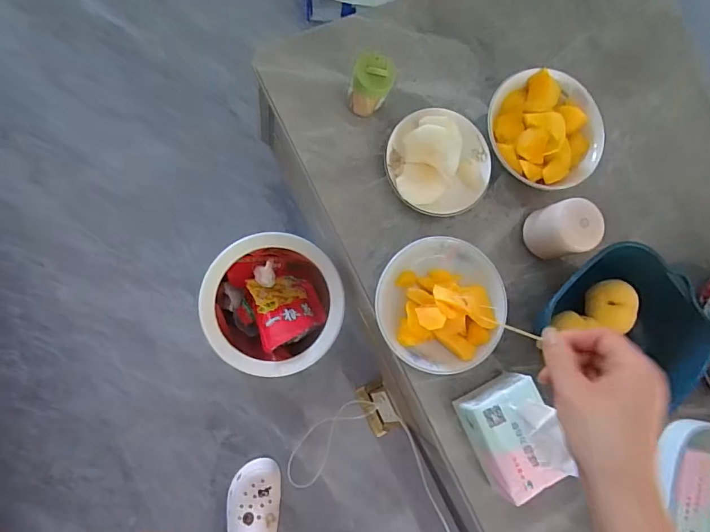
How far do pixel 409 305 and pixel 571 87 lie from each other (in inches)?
15.37

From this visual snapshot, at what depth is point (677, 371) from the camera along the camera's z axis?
1.971ft

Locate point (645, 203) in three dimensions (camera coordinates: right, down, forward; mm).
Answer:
(430, -93, 656)

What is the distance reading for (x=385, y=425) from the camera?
1.018 meters

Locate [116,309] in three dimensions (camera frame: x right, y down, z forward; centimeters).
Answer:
(-52.6, 9.7, 98.0)

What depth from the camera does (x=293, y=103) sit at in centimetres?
61.4

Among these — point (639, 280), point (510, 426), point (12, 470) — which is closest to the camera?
point (510, 426)

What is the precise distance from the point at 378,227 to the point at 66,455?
0.861 metres

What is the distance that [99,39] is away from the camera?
102.0cm

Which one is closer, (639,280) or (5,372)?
(639,280)

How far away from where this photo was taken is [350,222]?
61.5 centimetres

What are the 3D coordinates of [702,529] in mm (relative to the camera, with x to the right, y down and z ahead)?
(429, 326, 549)

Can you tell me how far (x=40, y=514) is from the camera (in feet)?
3.015

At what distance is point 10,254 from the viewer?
962mm

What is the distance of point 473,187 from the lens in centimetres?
62.2

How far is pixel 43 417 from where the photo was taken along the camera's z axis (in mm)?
958

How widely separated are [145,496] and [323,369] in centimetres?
46.1

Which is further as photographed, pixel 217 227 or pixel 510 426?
pixel 217 227

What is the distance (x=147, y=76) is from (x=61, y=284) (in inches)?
20.04

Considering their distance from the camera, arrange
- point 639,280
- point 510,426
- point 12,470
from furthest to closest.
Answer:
point 12,470
point 639,280
point 510,426

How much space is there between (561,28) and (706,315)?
0.466m

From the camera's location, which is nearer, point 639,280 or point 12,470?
point 639,280

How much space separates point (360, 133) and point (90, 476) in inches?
35.37
